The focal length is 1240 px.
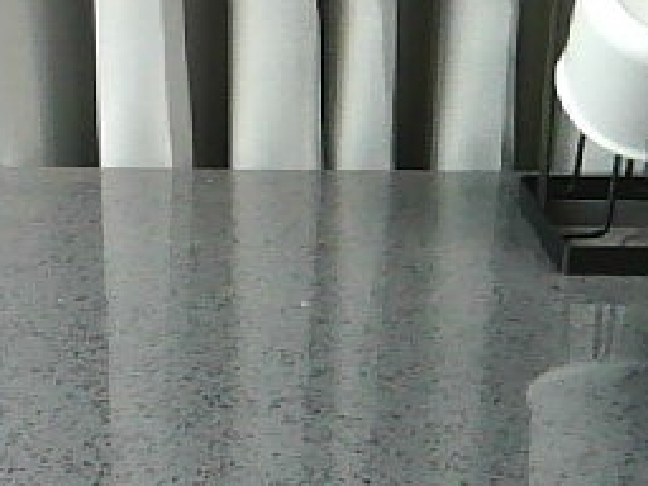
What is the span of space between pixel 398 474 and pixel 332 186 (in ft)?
1.177

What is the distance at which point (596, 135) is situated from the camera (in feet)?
1.970

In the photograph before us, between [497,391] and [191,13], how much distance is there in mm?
400

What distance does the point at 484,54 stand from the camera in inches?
30.29

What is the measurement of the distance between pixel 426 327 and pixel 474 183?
0.780 ft

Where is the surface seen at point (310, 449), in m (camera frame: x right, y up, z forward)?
(-0.005, -0.070, 0.419)

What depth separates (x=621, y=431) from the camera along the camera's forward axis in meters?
0.440

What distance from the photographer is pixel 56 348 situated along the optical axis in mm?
503

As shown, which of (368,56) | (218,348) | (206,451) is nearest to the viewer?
(206,451)

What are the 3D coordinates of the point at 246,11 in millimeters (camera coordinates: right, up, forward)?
(-48, 142, 771)

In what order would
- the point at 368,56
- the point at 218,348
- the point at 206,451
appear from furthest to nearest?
the point at 368,56
the point at 218,348
the point at 206,451

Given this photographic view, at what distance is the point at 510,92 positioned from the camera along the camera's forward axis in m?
0.780

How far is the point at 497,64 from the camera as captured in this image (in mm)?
771

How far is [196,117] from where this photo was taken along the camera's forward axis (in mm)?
805

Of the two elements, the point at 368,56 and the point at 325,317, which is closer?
the point at 325,317

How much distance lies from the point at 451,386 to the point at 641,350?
0.087 m

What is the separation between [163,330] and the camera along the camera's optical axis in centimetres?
52.3

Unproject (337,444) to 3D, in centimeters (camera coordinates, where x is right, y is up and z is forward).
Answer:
(0.5, -6.9, 42.4)

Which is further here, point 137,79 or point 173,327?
point 137,79

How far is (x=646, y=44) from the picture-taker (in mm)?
535

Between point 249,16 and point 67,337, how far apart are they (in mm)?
320

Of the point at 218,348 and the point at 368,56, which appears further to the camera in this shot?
the point at 368,56

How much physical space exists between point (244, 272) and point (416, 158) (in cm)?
24.3
